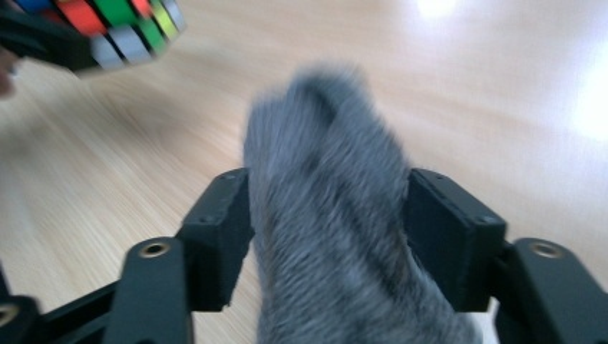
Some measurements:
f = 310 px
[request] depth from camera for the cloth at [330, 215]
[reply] 13.2 centimeters
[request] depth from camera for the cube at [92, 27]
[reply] 17.0 centimeters
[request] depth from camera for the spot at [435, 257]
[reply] 8.3 centimeters
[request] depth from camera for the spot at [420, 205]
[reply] 9.1 centimeters
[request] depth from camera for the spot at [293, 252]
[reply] 12.3 centimeters
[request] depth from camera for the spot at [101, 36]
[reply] 17.3 centimeters
